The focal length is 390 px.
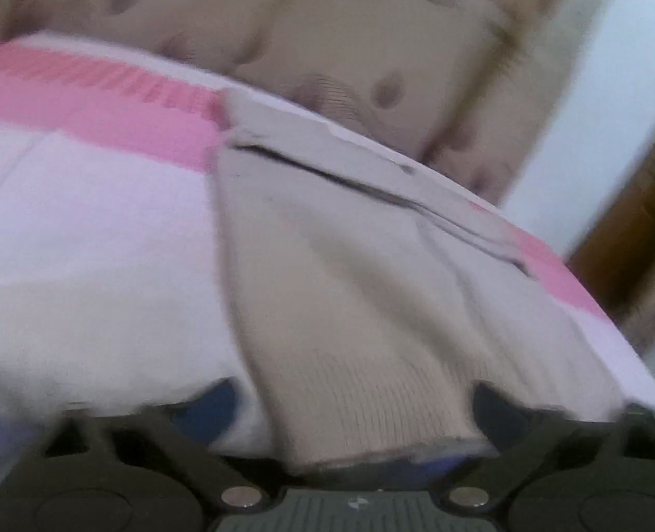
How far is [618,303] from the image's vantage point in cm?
120.4

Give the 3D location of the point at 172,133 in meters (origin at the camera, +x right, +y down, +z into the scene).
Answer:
(-0.145, -0.124, 0.328)

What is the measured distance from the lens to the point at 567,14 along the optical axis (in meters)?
0.55

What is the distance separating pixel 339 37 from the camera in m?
0.58

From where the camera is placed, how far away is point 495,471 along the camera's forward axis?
0.209 feet

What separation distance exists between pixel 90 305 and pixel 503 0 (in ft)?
2.57

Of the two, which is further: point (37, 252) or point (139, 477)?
point (37, 252)

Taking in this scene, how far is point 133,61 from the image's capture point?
48.2 centimetres

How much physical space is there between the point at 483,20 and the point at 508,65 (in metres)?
0.10

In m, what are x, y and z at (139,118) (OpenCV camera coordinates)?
(-0.181, -0.142, 0.322)

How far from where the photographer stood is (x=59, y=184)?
19.9 cm

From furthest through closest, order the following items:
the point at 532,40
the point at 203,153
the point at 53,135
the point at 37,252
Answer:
1. the point at 532,40
2. the point at 203,153
3. the point at 53,135
4. the point at 37,252

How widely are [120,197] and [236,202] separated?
0.08 m

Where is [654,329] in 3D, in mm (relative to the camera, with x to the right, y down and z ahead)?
(1278, 233, 1114)

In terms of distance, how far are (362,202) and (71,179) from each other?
263 mm

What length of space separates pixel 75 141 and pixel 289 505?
29.6cm

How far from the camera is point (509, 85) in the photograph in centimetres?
61.9

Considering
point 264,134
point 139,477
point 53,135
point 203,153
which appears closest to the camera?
point 139,477

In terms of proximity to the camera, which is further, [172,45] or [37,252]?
[172,45]

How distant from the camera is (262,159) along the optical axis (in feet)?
1.14

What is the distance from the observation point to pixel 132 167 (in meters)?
0.25

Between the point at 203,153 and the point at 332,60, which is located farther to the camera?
the point at 332,60

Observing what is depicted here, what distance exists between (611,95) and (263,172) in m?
0.89
